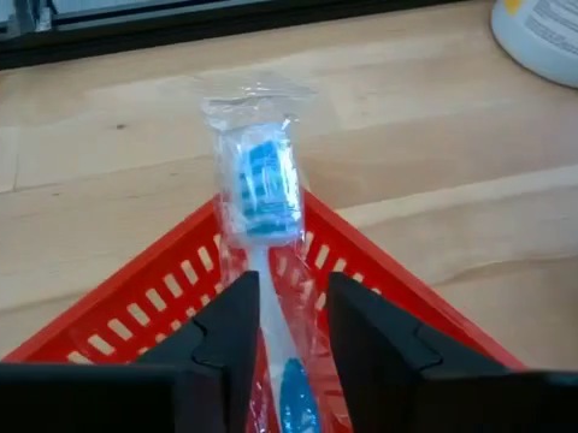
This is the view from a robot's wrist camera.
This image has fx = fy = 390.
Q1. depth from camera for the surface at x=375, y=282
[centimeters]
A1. 11.7 cm

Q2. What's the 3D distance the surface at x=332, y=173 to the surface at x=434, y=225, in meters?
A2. 0.054 m

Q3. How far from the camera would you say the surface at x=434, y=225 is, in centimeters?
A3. 19.0 cm

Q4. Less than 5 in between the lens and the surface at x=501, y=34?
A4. no

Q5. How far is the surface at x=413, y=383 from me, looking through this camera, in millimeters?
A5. 60 mm

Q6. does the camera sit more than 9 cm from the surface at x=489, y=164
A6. yes

